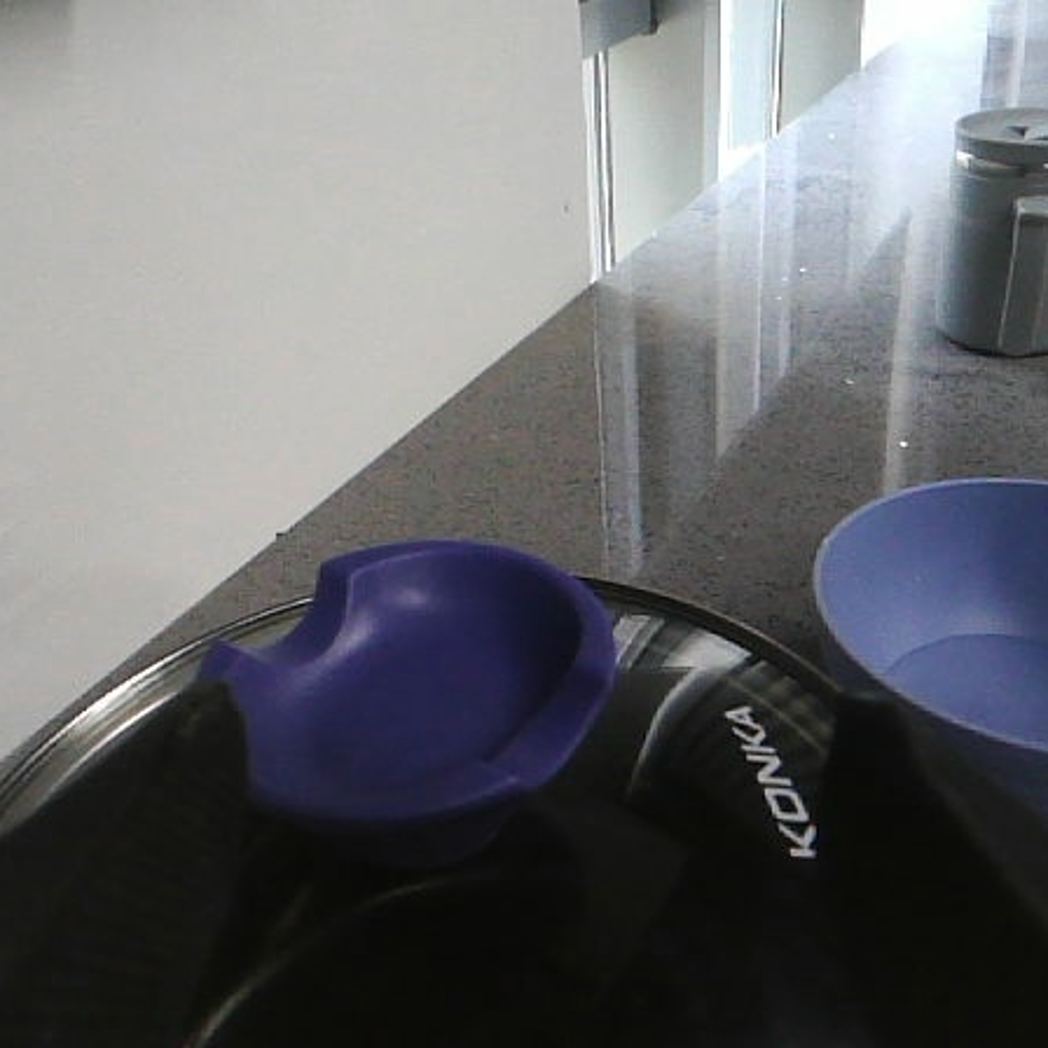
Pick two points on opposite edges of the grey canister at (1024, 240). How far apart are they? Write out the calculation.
Actual span ≈ 14.0 cm
Endpoints: (1012, 355), (1039, 109)
Span in pixels = √((1039 - 1012)² + (355 - 109)²) = 247 px
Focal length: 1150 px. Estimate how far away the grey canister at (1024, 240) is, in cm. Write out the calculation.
Depth = focal length · actual span / span in pixels = 1150 · 14.0 / 247 = 65.2 cm
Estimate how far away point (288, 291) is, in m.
0.521
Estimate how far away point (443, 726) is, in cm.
16.5
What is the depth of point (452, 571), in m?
0.189
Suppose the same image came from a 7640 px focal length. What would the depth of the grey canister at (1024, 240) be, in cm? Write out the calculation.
Depth = focal length · actual span / span in pixels = 7640 · 14.0 / 247 = 433.0 cm
